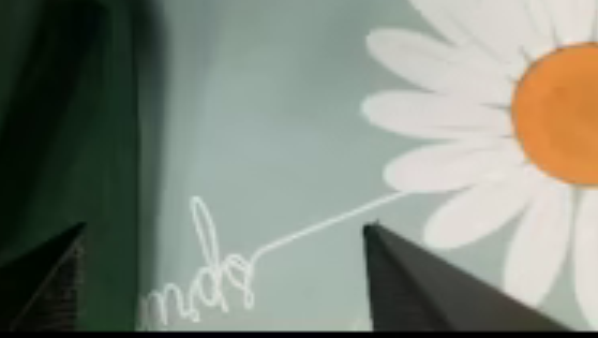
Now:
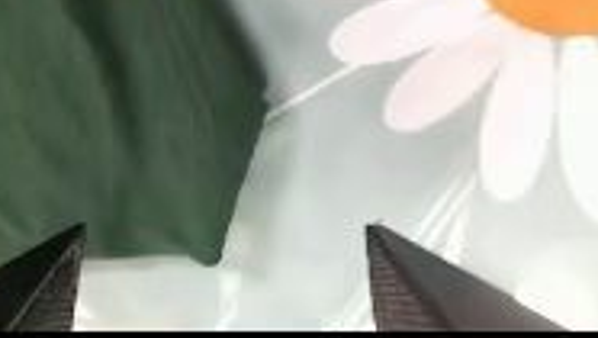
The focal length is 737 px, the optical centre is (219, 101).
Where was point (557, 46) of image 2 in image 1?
[577, 193]
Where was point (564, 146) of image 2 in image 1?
[573, 271]
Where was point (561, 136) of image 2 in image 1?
[571, 263]
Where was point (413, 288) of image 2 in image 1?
on the gripper
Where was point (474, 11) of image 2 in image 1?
[513, 160]
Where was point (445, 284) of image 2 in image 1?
on the gripper
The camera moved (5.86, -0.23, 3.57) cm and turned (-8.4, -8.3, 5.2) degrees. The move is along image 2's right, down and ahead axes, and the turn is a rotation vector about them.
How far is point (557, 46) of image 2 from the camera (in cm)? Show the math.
Same point in image 1: (577, 193)
Lens distortion: small
Corrected for the turn = (577, 193) rotated by (8.4, 8.3, -5.2) degrees = (721, 47)
Disparity in x = 721 − 557 = 164 px
Pixels from centre = 721 − 219 = 502 px
Depth = (focal length × move right − pixels from centre × move ahead) / disparity = (737 × 5.86 − 502 × 3.57) / 164 = (4318.82 − 1792.14) / 164 = 2526.68 / 164 = 15.4 cm
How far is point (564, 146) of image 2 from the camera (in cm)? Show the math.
Same point in image 1: (573, 271)
Lens distortion: small
Corrected for the turn = (573, 271) rotated by (8.4, 8.3, -5.2) degrees = (716, 130)
Disparity in x = 716 − 564 = 152 px
Pixels from centre = 716 − 219 = 497 px
Depth = (focal length × move right − pixels from centre × move ahead) / disparity = (737 × 5.86 − 497 × 3.57) / 152 = (4318.82 − 1774.29) / 152 = 2544.53 / 152 = 16.7 cm
